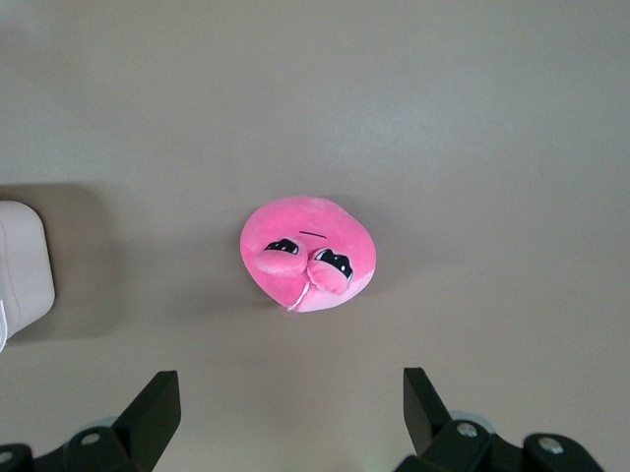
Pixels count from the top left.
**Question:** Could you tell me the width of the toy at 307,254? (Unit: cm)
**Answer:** approx. 17.2 cm

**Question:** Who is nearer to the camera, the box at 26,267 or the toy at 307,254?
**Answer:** the toy

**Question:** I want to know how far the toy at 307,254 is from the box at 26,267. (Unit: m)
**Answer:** approx. 0.428 m

